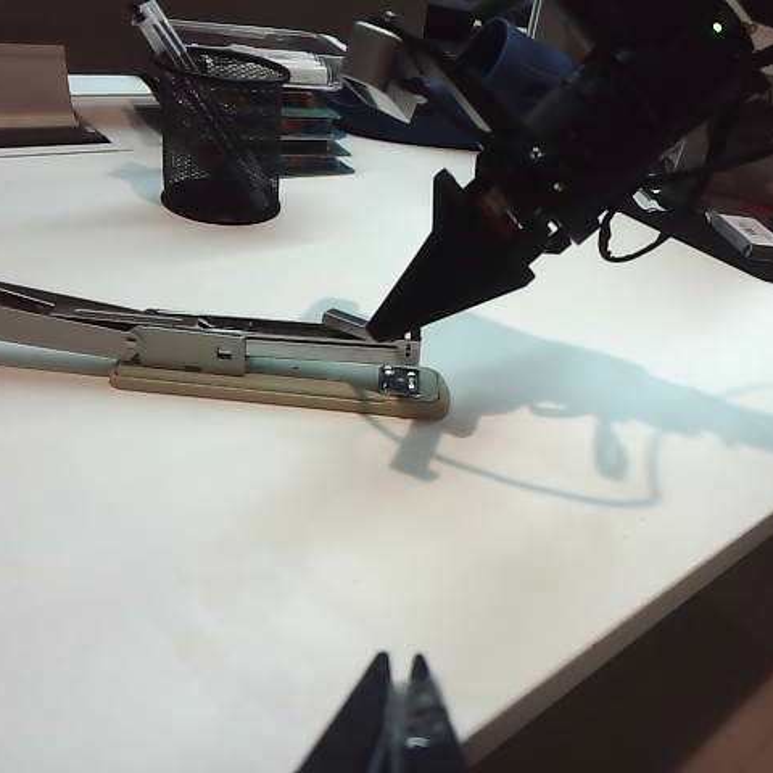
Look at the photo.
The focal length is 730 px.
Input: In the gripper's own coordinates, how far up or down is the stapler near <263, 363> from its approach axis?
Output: 85 mm down
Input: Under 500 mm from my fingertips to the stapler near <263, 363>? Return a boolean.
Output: True
